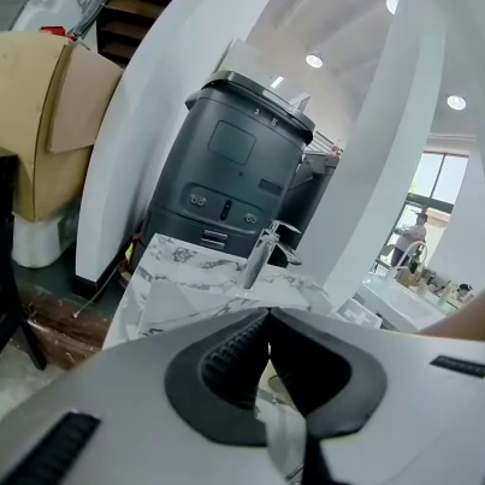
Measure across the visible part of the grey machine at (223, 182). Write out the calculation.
Physical size ~ 51.8 cm
Opposite edges: (165, 161), (282, 203)
Size in the image = sqrt((282 - 165)**2 + (203 - 161)**2) = 124 px
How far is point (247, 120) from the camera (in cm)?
63.8
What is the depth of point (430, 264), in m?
3.861
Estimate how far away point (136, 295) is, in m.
0.195
